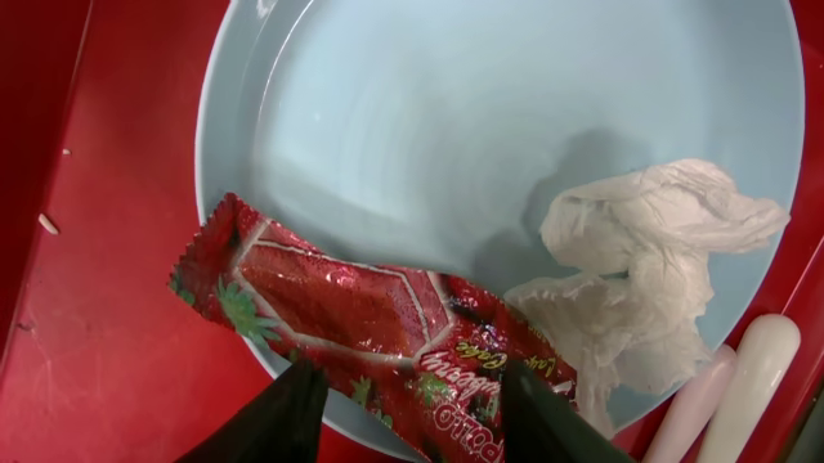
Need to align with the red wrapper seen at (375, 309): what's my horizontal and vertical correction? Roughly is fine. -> left: 9 mm, up: 7 mm
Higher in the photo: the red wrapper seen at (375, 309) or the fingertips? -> the red wrapper seen at (375, 309)
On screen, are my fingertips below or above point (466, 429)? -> above
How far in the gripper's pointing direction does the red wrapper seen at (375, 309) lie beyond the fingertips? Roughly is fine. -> 18 mm
